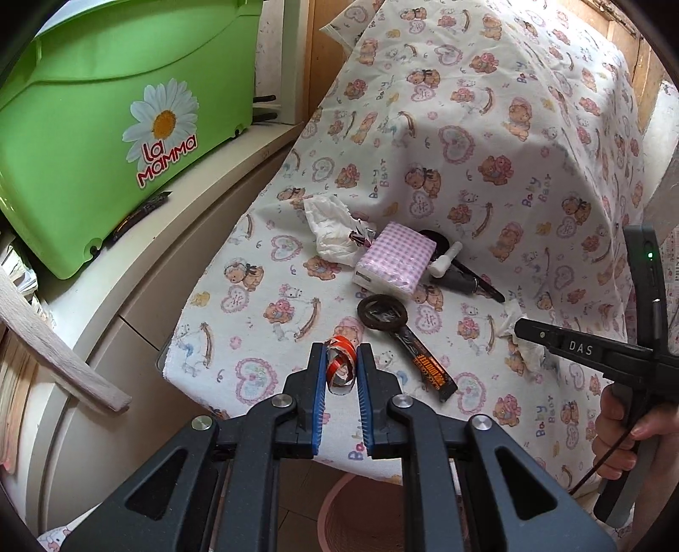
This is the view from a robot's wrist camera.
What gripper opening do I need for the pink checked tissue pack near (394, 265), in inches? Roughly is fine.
2 inches
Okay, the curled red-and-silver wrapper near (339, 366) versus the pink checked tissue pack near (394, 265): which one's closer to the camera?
the curled red-and-silver wrapper
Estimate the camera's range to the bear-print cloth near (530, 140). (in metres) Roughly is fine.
0.16 metres
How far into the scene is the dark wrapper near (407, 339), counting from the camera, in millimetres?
199 millimetres
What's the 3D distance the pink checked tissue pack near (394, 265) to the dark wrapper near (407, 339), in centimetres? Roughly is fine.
6 centimetres
